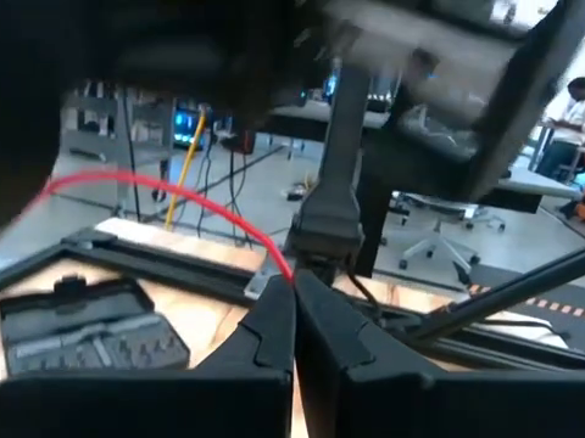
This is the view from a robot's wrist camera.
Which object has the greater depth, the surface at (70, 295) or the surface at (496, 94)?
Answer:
surface at (70, 295)
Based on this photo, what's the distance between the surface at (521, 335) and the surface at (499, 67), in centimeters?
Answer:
58.0
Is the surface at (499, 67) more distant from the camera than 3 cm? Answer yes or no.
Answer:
Yes
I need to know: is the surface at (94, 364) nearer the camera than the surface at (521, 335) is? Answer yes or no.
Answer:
Yes
